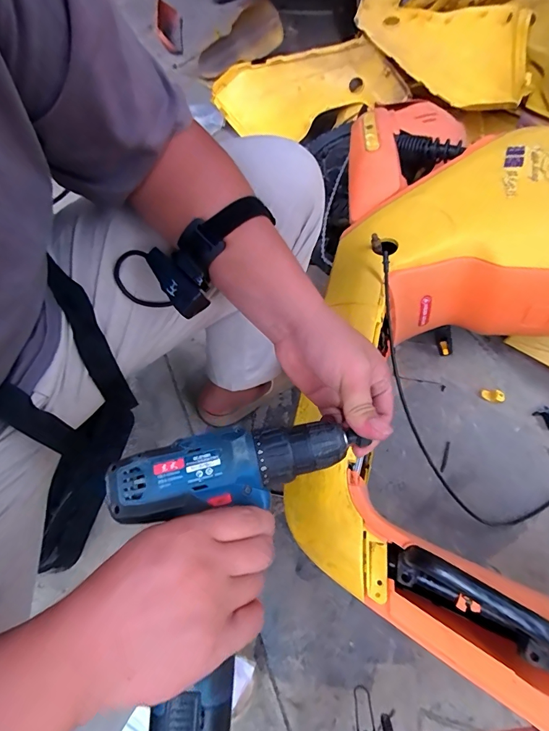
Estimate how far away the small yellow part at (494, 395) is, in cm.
78.9
